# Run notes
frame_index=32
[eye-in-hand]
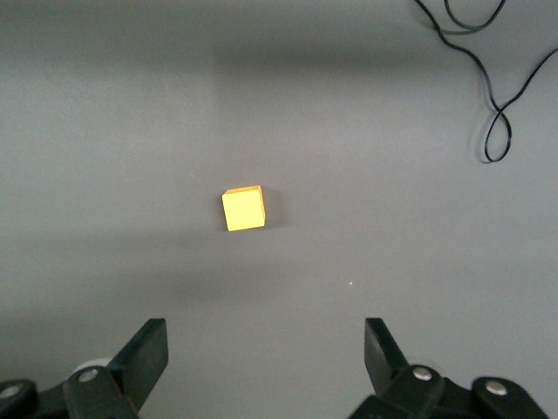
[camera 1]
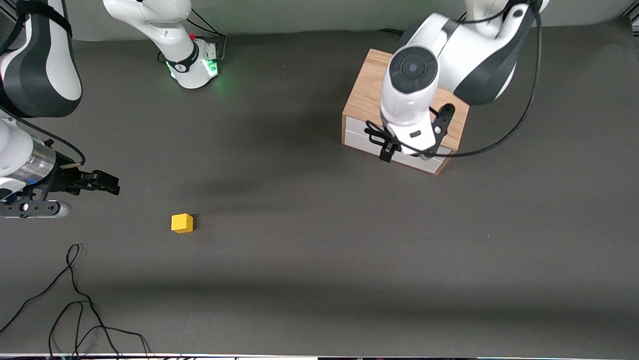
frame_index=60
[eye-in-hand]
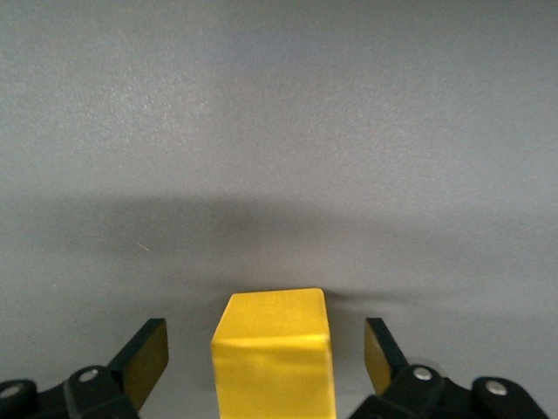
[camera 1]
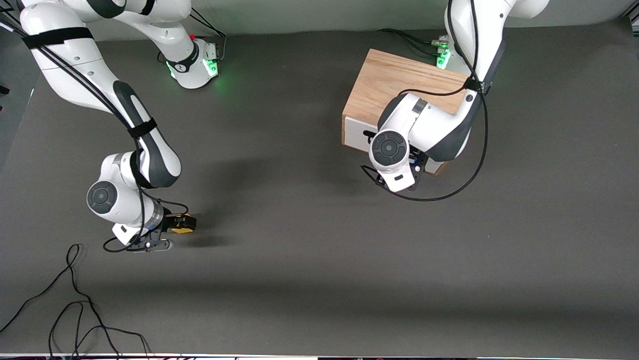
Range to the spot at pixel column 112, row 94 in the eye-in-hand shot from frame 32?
Its depth is about 46 cm.
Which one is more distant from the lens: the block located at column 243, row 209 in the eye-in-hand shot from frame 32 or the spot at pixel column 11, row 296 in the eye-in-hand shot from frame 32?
Probably the spot at pixel column 11, row 296 in the eye-in-hand shot from frame 32.
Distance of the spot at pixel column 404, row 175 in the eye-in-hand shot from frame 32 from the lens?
The spot at pixel column 404, row 175 in the eye-in-hand shot from frame 32 sits about 50 cm away.
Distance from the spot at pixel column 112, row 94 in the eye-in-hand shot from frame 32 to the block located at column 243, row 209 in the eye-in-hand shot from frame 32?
24 cm or so.
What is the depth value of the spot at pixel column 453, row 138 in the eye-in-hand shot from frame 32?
49 cm, roughly.
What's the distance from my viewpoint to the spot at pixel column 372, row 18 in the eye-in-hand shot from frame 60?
The depth is 16 cm.
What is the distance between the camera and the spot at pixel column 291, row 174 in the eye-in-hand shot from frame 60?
I'd say 17 cm.
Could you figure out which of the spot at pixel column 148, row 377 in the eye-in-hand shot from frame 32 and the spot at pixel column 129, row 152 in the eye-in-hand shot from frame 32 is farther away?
The spot at pixel column 129, row 152 in the eye-in-hand shot from frame 32 is the more distant one.
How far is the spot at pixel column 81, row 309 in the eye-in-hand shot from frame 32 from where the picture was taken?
Estimated at 52 cm.
